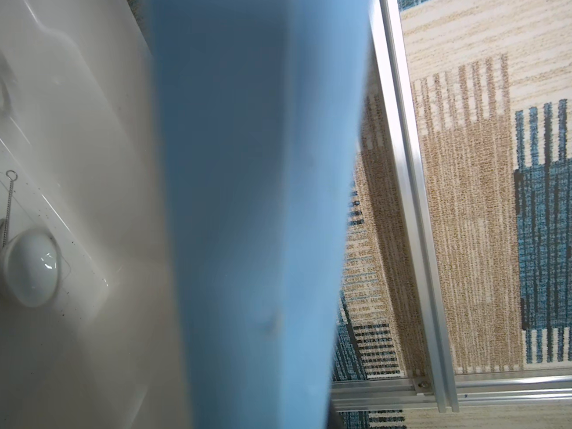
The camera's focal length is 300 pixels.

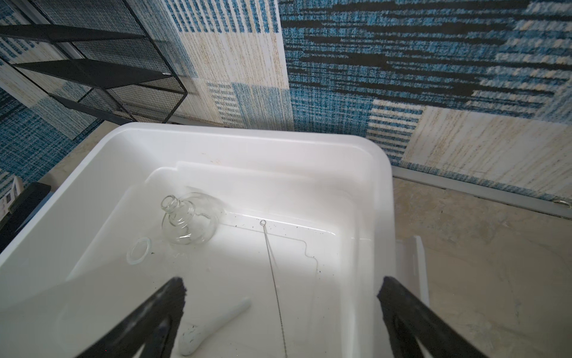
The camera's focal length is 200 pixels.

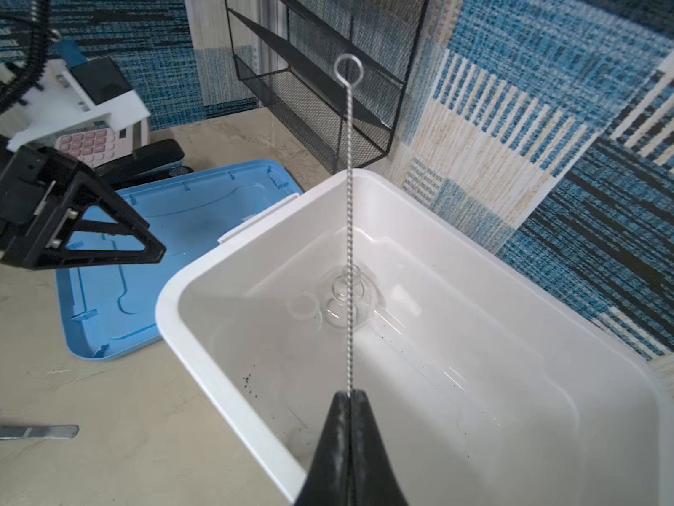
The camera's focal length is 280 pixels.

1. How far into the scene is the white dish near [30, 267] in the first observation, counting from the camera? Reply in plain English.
About 26.3 centimeters from the camera.
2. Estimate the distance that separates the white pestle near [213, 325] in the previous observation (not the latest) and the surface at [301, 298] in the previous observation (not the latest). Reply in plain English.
About 12.2 centimeters, straight-line.
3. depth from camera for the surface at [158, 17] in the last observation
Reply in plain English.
Around 52.7 centimeters.
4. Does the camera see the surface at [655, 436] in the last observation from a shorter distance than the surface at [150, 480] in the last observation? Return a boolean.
true
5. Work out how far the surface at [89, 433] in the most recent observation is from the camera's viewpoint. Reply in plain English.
Depth: 28.8 centimeters.
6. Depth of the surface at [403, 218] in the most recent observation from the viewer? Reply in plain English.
Around 30.0 centimeters.
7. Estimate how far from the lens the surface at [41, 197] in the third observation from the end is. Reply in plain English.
About 29.2 centimeters.
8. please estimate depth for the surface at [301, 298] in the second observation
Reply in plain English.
It's about 27.1 centimeters away.
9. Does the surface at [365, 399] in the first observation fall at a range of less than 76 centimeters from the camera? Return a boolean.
true
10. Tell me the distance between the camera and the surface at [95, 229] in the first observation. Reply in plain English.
Somewhere near 31.4 centimeters.
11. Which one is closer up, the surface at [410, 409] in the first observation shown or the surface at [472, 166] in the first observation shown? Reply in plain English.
I'd say the surface at [472, 166] in the first observation shown.
